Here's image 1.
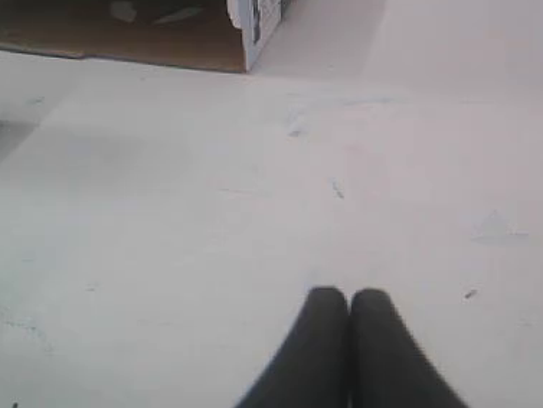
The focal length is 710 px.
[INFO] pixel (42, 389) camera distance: 33 centimetres
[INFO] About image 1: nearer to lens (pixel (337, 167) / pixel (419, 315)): pixel (419, 315)
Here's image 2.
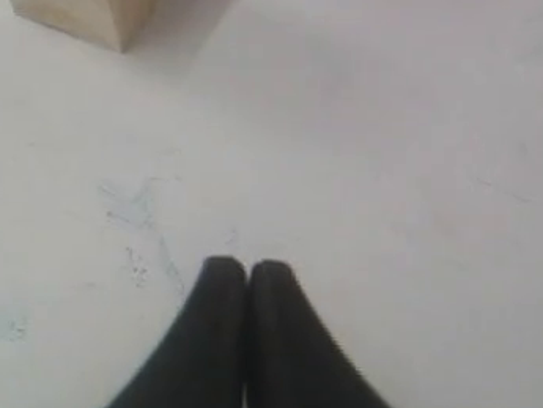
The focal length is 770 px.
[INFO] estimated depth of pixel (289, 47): 38 centimetres
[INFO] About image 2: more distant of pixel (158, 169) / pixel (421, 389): pixel (158, 169)
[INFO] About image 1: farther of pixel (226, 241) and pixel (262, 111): pixel (262, 111)
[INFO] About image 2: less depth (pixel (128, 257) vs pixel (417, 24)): pixel (128, 257)
